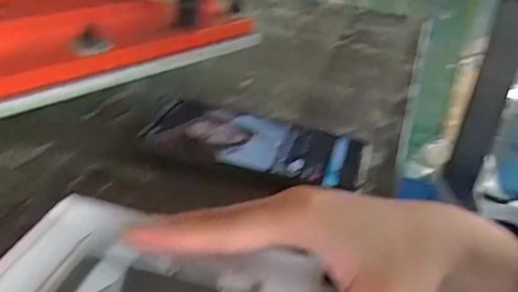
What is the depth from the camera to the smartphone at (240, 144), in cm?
37.5
